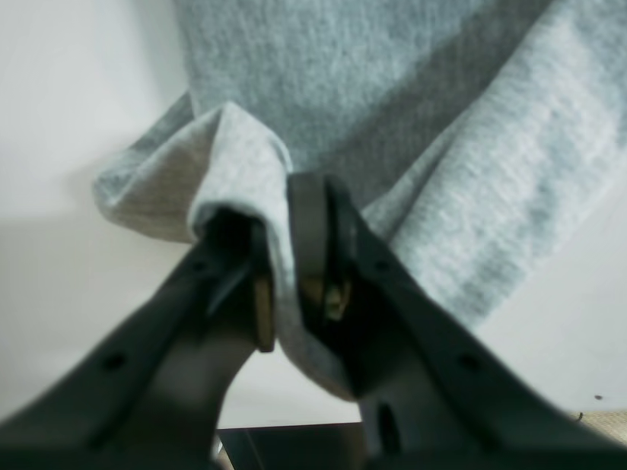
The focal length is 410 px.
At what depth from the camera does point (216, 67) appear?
0.13m

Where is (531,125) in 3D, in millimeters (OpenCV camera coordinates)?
(62, -32, 120)

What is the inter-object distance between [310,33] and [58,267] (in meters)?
0.16

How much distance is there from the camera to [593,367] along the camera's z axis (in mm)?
164

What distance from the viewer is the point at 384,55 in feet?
0.42

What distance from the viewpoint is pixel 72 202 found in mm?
178

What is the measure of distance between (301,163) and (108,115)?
80 millimetres

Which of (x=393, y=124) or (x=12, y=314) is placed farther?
(x=12, y=314)

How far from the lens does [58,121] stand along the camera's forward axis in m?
0.16

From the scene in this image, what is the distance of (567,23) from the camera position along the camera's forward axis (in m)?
0.12

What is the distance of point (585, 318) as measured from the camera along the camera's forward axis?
156mm

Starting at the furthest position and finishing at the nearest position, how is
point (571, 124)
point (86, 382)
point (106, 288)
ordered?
point (106, 288) → point (571, 124) → point (86, 382)

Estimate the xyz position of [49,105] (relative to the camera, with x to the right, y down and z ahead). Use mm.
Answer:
(-106, -52, 160)

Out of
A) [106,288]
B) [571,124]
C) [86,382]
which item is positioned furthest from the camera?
[106,288]

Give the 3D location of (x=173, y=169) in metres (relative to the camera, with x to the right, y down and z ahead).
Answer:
(-0.047, -0.022, 0.137)

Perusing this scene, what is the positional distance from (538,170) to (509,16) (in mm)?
46

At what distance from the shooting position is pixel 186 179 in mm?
138

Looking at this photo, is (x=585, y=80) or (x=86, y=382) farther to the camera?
(x=585, y=80)

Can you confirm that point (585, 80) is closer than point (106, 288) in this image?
Yes

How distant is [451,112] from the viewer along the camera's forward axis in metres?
0.14

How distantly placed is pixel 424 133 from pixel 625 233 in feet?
0.24

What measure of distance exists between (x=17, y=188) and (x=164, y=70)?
9.8 centimetres

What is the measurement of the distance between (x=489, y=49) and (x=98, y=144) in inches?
5.77
